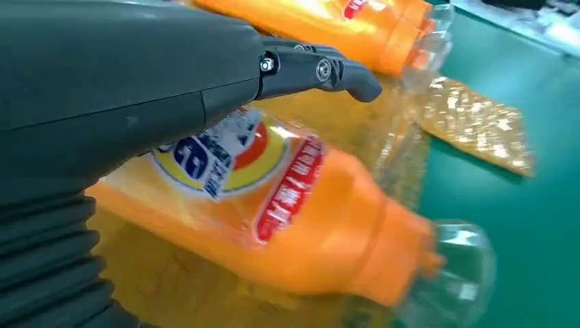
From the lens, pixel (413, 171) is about 236 mm away.
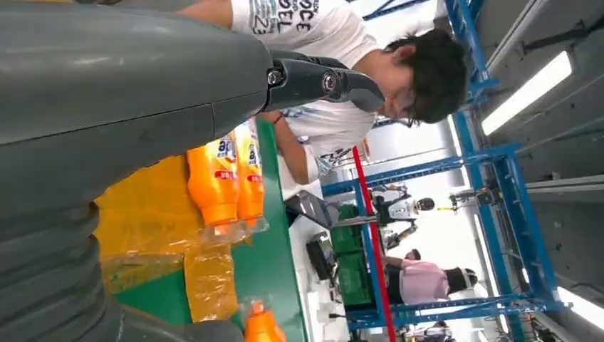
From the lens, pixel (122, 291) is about 342 mm away.
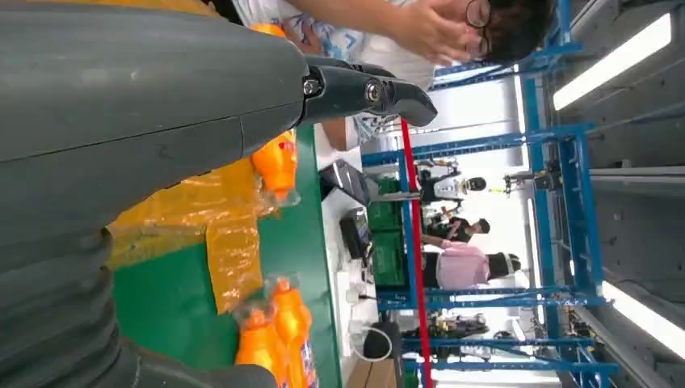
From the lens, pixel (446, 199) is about 3967 mm away.
